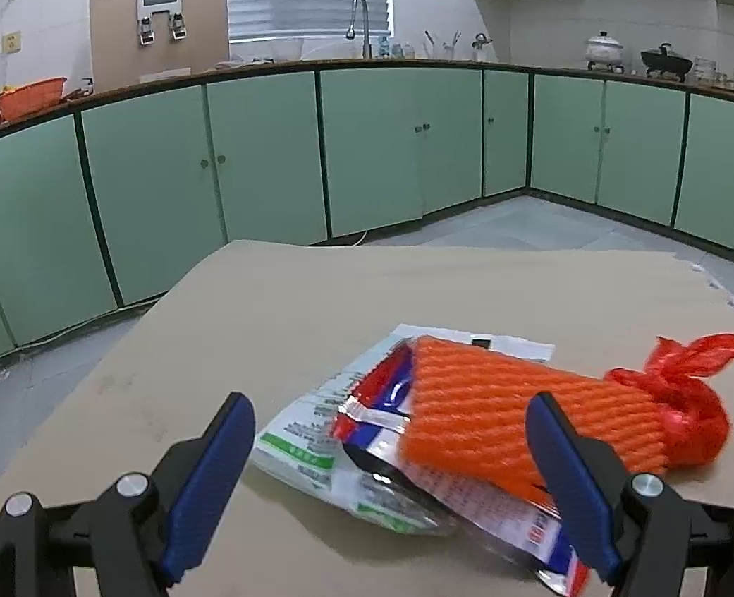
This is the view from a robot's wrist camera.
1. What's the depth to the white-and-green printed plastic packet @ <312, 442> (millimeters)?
197 millimeters
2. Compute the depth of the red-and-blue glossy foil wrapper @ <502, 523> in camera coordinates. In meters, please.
0.157 meters
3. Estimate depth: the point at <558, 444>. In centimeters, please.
8.7 centimeters
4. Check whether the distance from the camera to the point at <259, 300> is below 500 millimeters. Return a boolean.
True
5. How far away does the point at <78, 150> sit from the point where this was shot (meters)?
1.086 meters
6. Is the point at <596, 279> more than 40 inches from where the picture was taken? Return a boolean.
False
